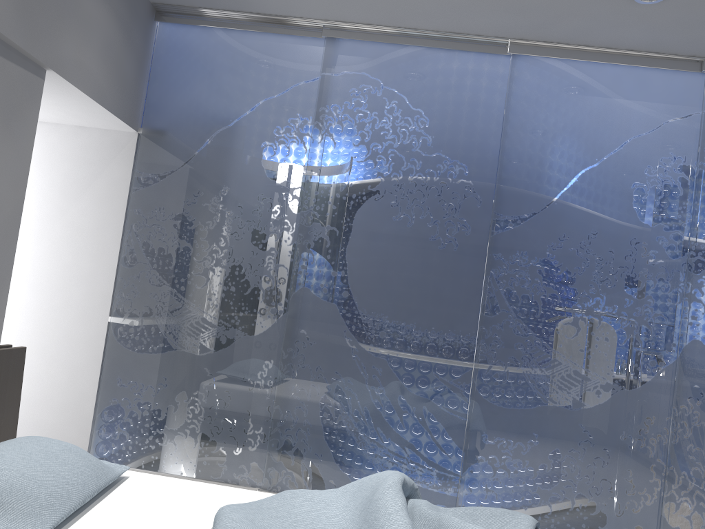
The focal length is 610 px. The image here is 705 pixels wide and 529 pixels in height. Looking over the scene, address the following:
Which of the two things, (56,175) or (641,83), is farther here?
(56,175)

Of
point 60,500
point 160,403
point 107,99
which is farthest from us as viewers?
point 160,403

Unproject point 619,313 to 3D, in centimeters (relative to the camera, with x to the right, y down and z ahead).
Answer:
(144, 26, 330)

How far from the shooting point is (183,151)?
11.8 ft

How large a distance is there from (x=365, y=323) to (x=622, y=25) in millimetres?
2045

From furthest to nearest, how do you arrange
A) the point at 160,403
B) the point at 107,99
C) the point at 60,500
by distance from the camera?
the point at 160,403, the point at 107,99, the point at 60,500

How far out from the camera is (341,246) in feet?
11.3

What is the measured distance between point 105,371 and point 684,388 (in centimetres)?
319

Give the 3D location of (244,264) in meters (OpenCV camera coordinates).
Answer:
(-0.62, 0.00, 3.51)

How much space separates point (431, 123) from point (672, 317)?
168 cm

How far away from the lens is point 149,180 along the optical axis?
3586 millimetres

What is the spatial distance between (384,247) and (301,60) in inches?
47.4

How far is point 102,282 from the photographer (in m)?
3.59

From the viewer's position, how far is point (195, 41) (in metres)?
3.63

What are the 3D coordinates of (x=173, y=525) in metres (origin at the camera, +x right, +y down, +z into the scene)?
(-0.55, 0.80, 1.87)

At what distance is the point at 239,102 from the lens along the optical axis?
3582mm

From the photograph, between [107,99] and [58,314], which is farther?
[58,314]

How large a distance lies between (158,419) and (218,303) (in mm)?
742

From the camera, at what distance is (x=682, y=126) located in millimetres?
3347

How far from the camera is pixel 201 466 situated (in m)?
3.45

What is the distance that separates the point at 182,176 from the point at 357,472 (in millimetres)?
1960

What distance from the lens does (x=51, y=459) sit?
6.25 ft
